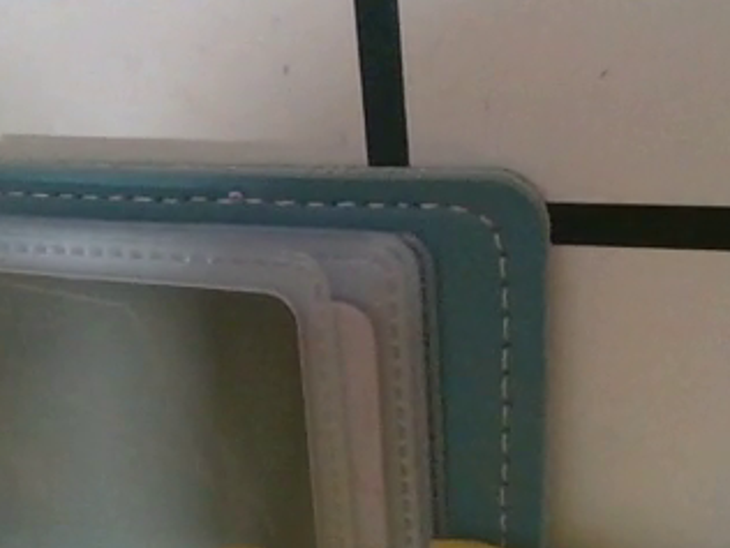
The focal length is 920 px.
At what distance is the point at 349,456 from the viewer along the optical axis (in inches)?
3.51

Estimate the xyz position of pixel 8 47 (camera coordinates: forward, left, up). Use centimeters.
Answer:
(9.1, 3.7, 2.3)

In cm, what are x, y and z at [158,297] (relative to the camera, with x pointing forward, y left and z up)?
(9.0, 2.1, -0.2)

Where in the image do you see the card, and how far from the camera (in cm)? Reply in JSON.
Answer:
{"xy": [100, 408], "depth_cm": 9.7}

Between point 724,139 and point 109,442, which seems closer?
point 724,139

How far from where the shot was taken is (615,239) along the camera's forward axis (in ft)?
0.262

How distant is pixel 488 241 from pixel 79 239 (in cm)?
4.1

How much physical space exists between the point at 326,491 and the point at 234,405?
1.3cm

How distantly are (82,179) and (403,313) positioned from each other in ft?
0.119

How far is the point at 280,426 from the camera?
0.091 m

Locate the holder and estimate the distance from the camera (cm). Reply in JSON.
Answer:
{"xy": [479, 299], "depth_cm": 8.3}

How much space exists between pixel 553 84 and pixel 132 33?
0.131 feet

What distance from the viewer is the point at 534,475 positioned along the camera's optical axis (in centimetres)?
8.8

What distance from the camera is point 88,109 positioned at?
0.300 feet

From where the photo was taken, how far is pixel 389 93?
0.265 feet

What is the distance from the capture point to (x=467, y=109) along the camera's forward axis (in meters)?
0.079

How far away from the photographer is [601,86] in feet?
0.246

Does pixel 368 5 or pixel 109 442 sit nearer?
pixel 368 5
